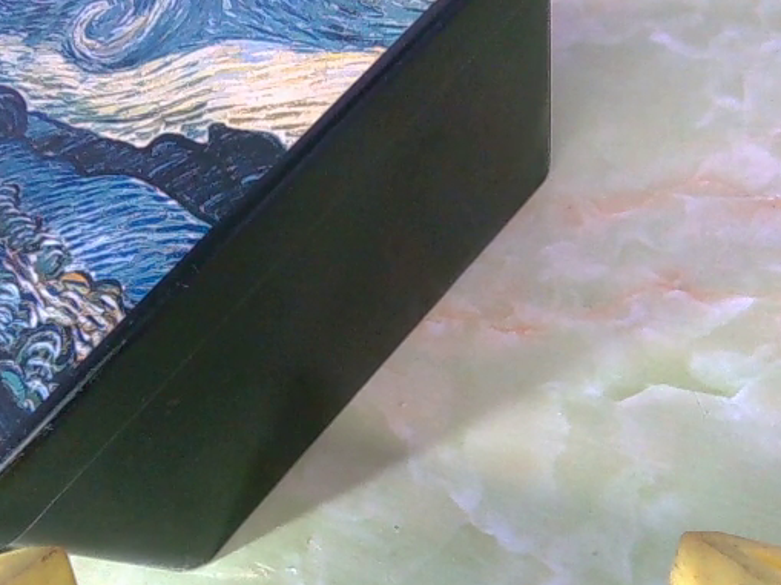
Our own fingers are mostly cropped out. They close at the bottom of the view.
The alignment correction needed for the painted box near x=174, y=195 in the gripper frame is 3.5 cm to the left and 5.0 cm up.
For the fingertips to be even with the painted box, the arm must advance 3.6 cm.
